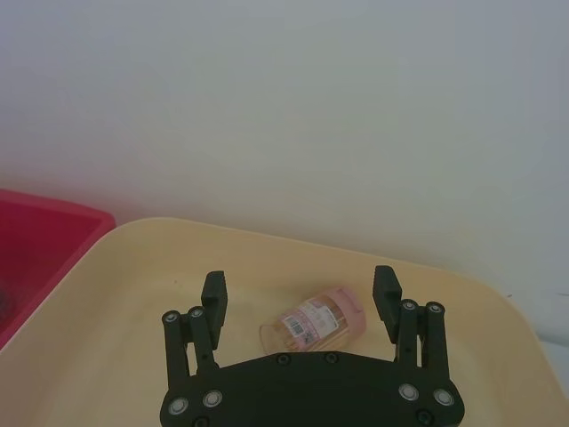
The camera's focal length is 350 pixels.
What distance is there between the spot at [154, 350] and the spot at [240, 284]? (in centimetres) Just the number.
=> 9.3
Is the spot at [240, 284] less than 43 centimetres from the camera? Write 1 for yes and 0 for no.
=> 1
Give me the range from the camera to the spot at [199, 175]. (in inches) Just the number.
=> 13.1
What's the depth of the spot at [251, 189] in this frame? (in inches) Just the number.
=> 13.0
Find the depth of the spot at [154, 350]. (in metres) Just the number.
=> 0.291
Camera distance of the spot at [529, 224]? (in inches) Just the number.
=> 11.3
